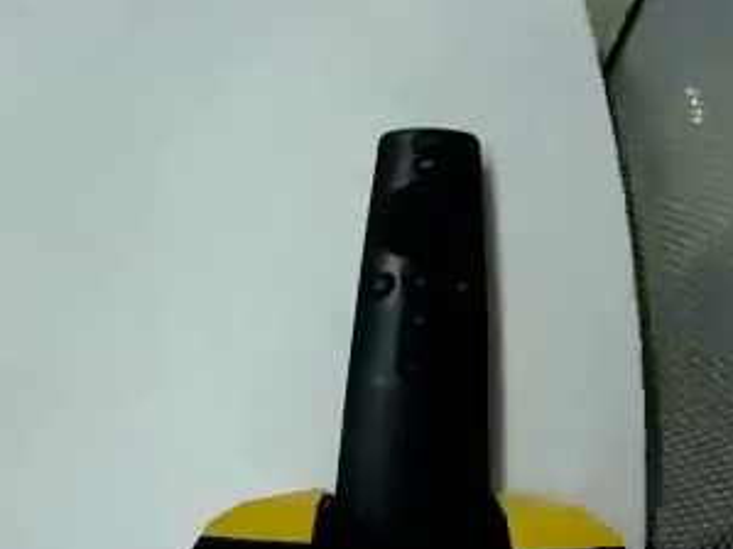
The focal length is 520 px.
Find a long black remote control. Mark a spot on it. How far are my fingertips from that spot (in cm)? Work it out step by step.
Where the fingertips would meet: at (405, 436), depth: about 12.4 cm
Long black remote control: at (415, 513), depth: about 10.2 cm
Forward = object depth - fingertip depth = 10.2 - 12.4 = -2.2 cm
Right of the fingertips: about 0.2 cm
Down from the fingertips: about 1.0 cm
Straight-line distance = sqrt(forward^2 + right^2 + down^2) = sqrt((-2.2)^2 + 0.2^2 + 1.0^2) = 2.4 cm
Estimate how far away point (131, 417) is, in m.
0.140
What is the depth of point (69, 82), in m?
0.253
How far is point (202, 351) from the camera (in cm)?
15.4
